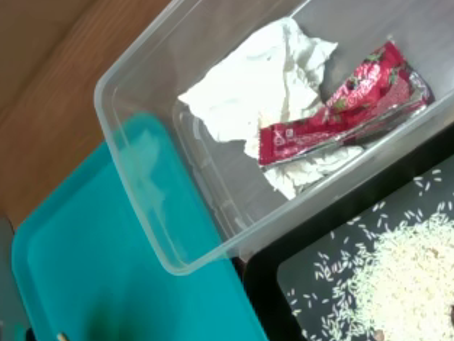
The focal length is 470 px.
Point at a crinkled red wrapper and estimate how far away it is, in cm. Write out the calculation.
Location: (385, 92)
Edges: (276, 164), (412, 71)
Apparent size = sqrt((412 - 276)**2 + (164 - 71)**2) = 165 px
True size ~ 12.1 cm
Distance = focal length * true size / apparent size = 470 * 12.1 / 165 = 34.5 cm
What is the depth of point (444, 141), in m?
0.34
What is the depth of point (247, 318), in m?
0.44
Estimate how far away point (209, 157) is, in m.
0.46
